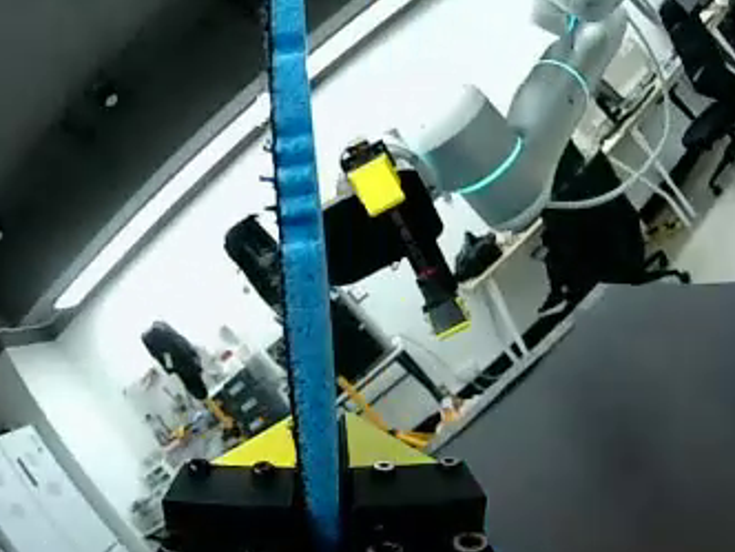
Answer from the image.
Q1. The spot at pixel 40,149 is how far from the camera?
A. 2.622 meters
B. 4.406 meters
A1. A

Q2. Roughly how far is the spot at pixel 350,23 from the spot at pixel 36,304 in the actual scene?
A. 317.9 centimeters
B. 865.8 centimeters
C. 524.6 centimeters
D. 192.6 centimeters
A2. A

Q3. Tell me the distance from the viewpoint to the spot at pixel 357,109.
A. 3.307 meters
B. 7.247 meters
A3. A

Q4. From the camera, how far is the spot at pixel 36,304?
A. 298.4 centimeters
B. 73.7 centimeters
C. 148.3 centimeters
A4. A

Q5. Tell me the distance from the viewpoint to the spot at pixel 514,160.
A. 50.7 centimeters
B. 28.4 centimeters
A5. A

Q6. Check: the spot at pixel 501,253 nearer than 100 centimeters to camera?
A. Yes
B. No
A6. B

